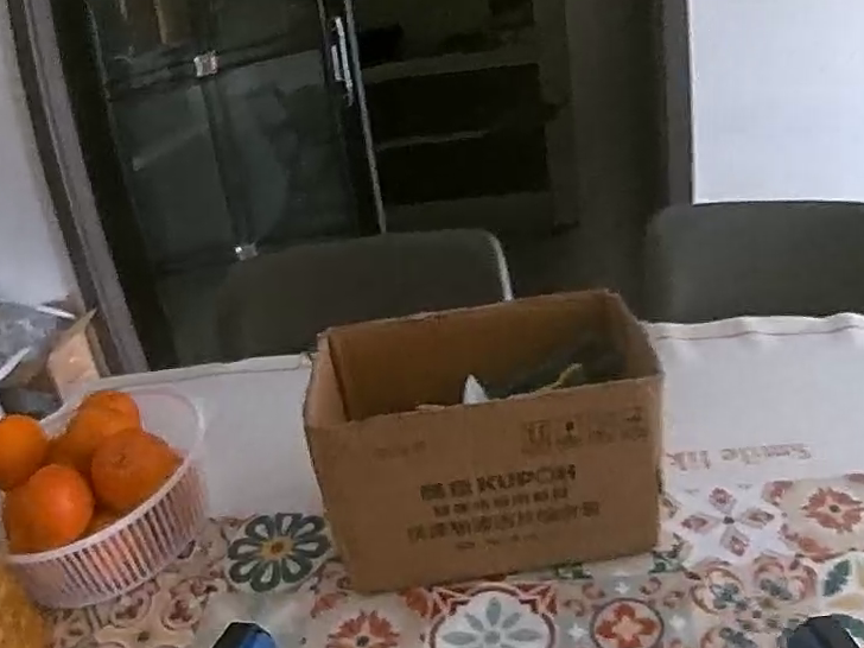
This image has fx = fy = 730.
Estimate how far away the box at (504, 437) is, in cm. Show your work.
Physical span ≈ 22.4 cm
Opposite edges: (315, 466), (660, 414)
Span in pixels = √((660 − 315)² + (466 − 414)²) = 349 px
Depth = focal length × physical span / span in pixels = 730 × 22.4 / 349 = 46.9 cm
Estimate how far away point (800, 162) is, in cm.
151.7
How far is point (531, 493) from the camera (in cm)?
49.0
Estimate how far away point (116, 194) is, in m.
1.623
